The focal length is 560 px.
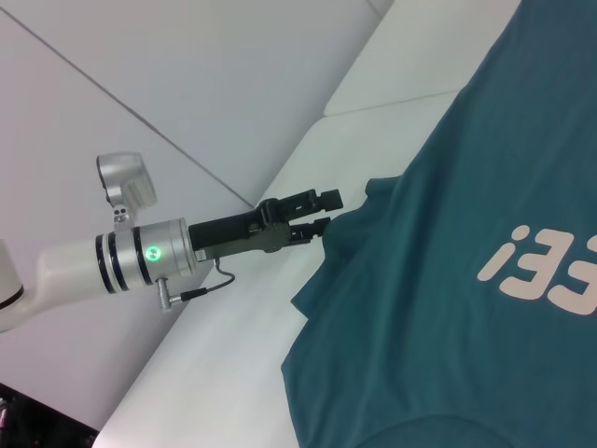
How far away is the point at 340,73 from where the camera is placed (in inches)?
36.71

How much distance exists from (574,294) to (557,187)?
0.315 feet

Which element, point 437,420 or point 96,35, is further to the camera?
point 96,35

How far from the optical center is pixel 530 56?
1.775ft

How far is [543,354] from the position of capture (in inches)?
13.62

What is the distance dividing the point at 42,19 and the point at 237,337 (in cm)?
49.2

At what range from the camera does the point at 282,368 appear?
54.1 centimetres

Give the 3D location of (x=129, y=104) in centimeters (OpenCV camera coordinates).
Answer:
(-24.9, -17.4, 81.0)

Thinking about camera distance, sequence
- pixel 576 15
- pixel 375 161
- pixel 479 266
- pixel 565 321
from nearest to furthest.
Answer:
pixel 565 321, pixel 479 266, pixel 576 15, pixel 375 161

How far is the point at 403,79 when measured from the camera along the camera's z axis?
0.730m

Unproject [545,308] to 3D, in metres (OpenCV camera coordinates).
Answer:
(0.154, 0.052, 0.363)

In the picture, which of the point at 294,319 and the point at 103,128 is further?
the point at 103,128

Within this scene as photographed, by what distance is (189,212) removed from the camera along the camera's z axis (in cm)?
86.6

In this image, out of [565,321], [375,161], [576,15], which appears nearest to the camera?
[565,321]

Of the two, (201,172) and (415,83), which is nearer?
(415,83)

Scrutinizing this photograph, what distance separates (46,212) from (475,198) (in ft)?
1.935

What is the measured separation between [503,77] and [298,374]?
1.134 feet

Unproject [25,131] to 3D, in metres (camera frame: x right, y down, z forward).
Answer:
(-0.372, -0.127, 0.763)

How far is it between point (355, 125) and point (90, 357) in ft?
1.691

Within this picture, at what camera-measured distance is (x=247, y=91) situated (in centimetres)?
87.4

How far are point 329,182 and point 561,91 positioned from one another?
12.06 inches

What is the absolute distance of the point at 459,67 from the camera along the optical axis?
0.636 meters

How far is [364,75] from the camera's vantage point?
85.1 centimetres
